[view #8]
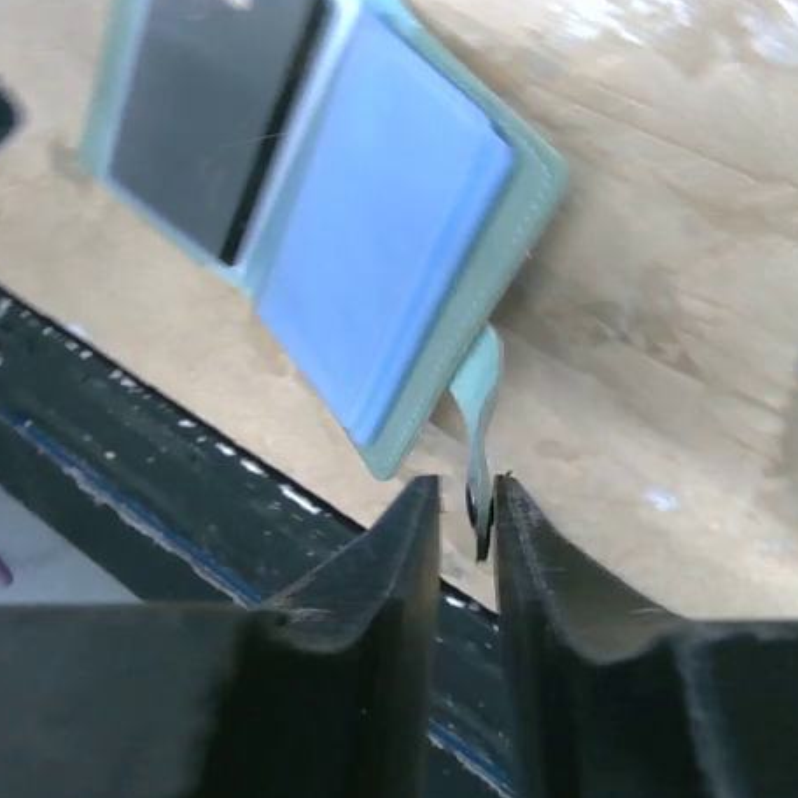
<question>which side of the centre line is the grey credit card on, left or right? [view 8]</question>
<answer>Left</answer>
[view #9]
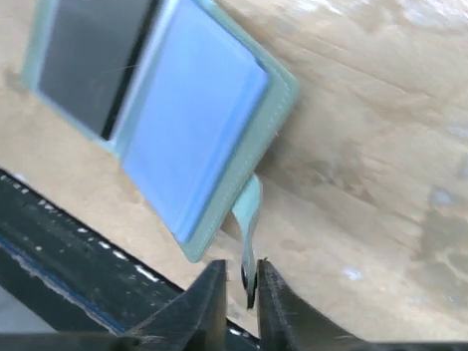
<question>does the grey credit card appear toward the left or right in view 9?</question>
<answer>Left</answer>
